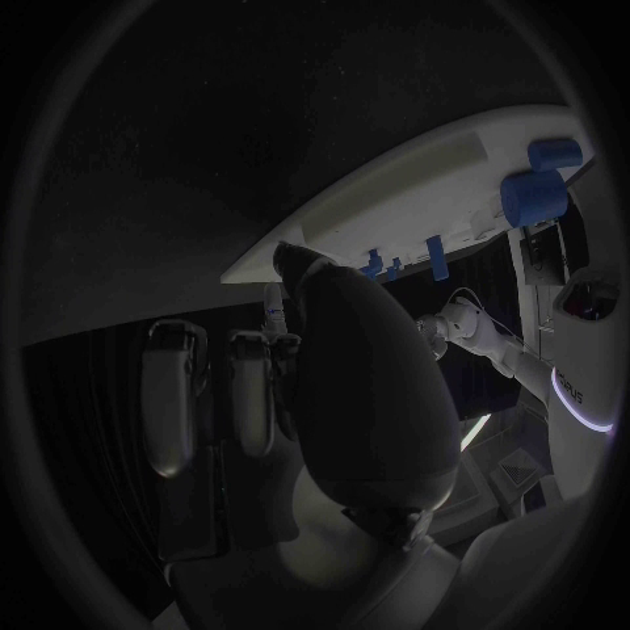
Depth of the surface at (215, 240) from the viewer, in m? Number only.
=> 0.109
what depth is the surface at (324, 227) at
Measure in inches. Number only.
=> 3.8
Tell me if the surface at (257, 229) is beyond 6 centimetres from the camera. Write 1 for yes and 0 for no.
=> 1
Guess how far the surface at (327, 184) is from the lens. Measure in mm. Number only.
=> 89
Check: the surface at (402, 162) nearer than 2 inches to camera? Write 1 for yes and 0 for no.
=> 0
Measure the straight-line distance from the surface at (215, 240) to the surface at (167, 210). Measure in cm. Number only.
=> 4.4
